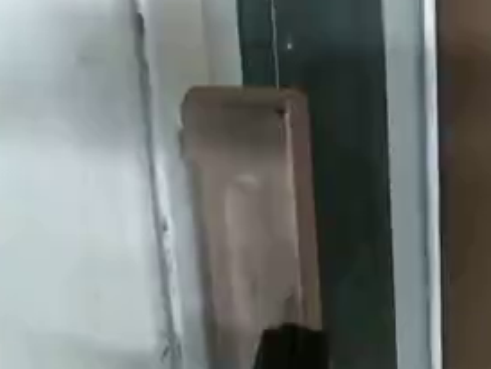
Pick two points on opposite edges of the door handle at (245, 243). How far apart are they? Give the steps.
Actual span ≈ 2.6 cm
Edges: (201, 247), (316, 239)
Apparent span = √((316 − 201)² + (247 − 239)²) = 115 px
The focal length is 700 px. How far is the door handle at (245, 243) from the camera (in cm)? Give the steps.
Distance = focal length × actual span ÷ apparent span = 700 × 2.6 ÷ 115 = 15.8 cm
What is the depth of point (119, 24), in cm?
13.5
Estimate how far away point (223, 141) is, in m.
0.15
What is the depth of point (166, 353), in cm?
15.0
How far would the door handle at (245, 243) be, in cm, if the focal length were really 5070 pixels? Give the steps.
Distance = focal length × actual span ÷ apparent span = 5070 × 2.6 ÷ 115 = 114.6 cm
